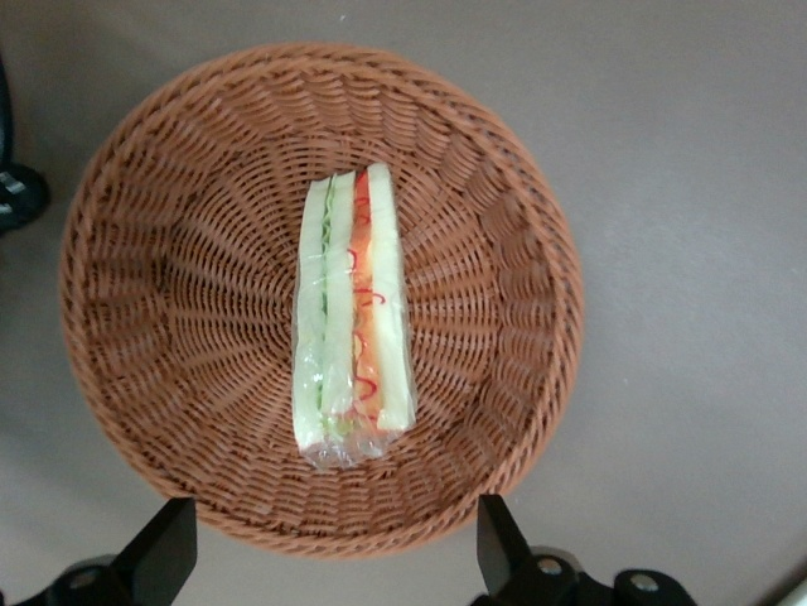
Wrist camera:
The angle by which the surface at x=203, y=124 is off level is 64°.
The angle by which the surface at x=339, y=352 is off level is 42°.
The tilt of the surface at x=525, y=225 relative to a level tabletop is 70°.
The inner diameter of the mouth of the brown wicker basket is 10.6 inches.
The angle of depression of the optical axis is 78°.
